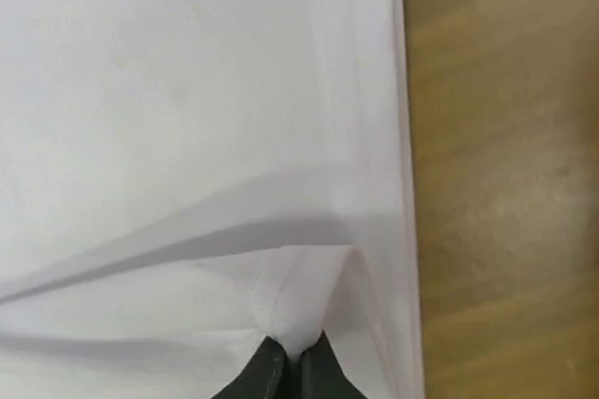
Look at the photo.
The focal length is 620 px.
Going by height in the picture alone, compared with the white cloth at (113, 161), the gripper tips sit lower.
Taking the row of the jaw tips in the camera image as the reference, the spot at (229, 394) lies below it.
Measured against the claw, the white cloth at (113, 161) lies left.
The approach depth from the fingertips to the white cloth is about 4.3 centimetres.
